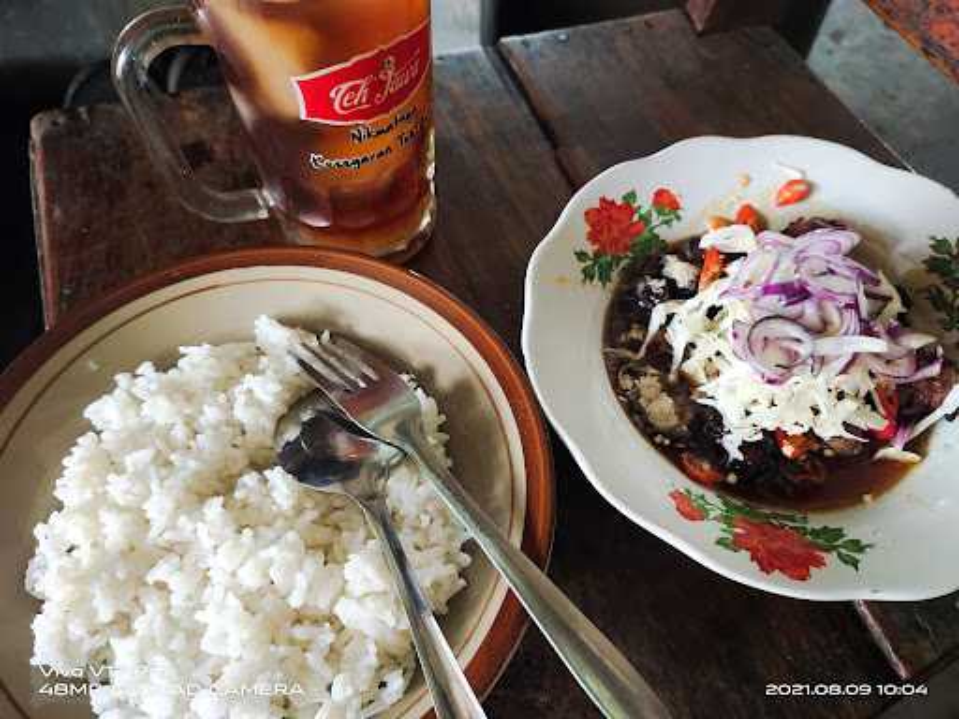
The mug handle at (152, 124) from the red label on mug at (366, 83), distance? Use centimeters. ~11.0 centimetres
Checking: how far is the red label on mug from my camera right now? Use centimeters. 48.8 centimetres or so.
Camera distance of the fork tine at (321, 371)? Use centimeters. Depth: 49.8 centimetres.
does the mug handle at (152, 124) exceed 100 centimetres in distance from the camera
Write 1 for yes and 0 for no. 0
